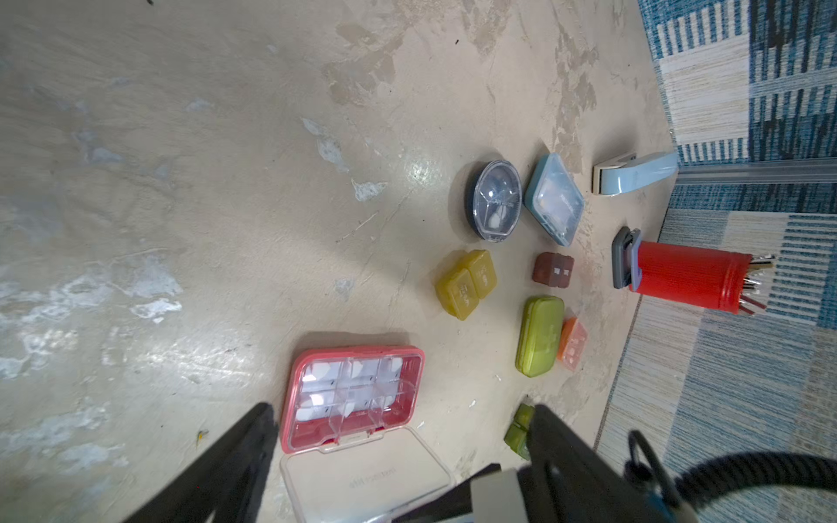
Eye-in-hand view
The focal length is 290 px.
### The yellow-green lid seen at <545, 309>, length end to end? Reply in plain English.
That's around 0.096 m.

